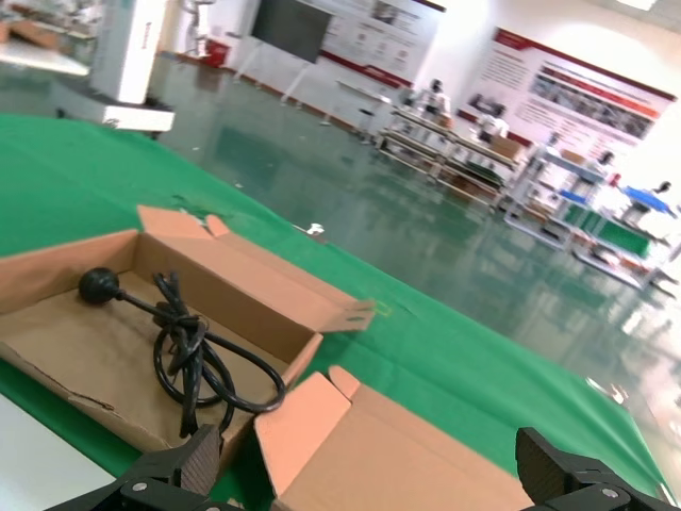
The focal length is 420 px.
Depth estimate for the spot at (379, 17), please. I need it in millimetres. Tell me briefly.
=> The camera sees the spot at (379, 17) at a depth of 6246 mm.
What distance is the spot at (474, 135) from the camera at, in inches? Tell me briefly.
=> Relative to the camera, the spot at (474, 135) sits at a depth of 249.9 in.
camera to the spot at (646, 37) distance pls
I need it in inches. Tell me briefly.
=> Relative to the camera, the spot at (646, 37) sits at a depth of 219.2 in.
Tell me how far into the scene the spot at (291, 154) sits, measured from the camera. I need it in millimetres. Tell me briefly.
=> Seen from the camera, the spot at (291, 154) lies at a depth of 4719 mm.
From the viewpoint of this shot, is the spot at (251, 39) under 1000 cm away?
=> Yes
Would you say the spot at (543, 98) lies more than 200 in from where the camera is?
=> Yes
